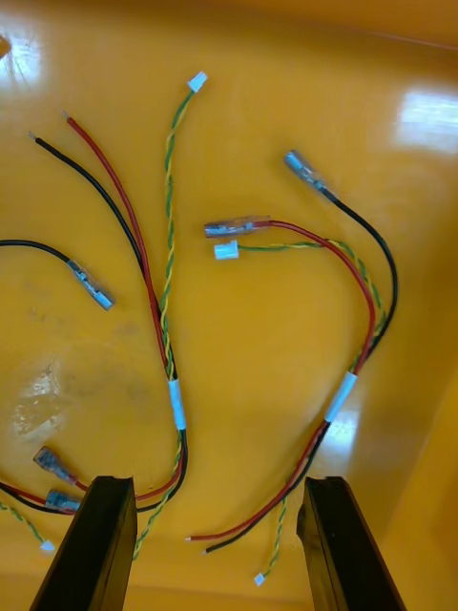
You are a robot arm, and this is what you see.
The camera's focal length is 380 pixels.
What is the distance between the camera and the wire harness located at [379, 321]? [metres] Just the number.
0.144
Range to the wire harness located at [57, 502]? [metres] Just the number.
0.174
